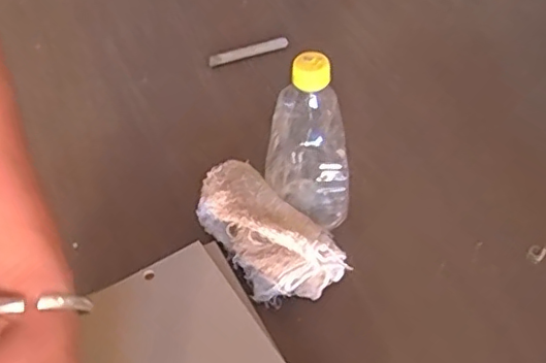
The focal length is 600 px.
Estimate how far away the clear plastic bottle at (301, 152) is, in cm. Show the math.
Opposite edges: (317, 51), (317, 223)
Physical size ~ 16.3 cm
Size in pixels = 223 - 51 = 172 px
Distance from the camera = focal length * physical size / size in pixels = 600 * 16.3 / 172 = 56.9 cm
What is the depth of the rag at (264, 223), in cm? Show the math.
Opposite edges: (215, 166), (317, 300)
Physical size ~ 16.1 cm
Size in pixels = sqrt((317 - 215)**2 + (300 - 166)**2) = 168 px
Distance from the camera = focal length * physical size / size in pixels = 600 * 16.1 / 168 = 57.5 cm
